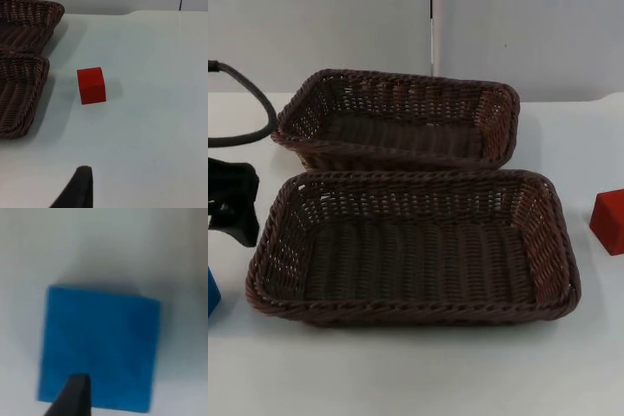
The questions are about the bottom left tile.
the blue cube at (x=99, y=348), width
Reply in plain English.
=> In reality, the blue cube at (x=99, y=348) is 0.049 m wide.
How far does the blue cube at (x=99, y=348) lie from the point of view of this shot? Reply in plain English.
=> The distance between the lens and the blue cube at (x=99, y=348) is 0.180 m.
